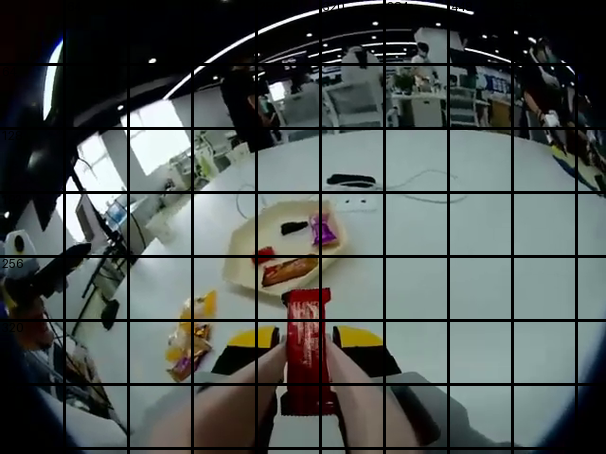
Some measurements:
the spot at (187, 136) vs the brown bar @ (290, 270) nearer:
The brown bar @ (290, 270).
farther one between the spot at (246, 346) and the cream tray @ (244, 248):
The cream tray @ (244, 248).
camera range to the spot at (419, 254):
243 mm.
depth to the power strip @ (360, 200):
374 mm.
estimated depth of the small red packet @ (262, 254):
314 mm.
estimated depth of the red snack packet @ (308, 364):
97 mm.
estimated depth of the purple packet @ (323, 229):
311 mm.
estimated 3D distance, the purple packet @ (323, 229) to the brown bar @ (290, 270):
84 mm.
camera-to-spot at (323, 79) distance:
4946 mm.
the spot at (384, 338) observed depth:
180 mm.
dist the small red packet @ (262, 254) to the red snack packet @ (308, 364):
232 mm.
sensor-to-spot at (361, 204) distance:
366 mm.
